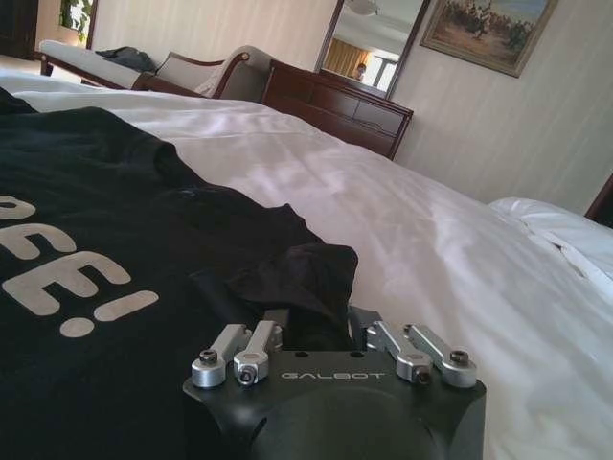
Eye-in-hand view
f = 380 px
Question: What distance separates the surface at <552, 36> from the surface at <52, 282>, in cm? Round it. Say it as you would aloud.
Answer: Three hundred fifty-eight centimetres

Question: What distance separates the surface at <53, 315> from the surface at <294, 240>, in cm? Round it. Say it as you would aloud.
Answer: Twenty-one centimetres

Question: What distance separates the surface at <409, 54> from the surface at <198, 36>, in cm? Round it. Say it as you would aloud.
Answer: One hundred ninety-five centimetres

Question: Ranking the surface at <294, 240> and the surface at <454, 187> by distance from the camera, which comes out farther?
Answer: The surface at <454, 187>

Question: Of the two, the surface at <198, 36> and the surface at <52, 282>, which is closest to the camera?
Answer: The surface at <52, 282>

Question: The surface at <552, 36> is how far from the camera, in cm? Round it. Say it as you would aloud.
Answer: Two hundred seventy-seven centimetres

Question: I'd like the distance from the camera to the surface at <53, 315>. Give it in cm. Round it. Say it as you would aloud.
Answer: Eighteen centimetres

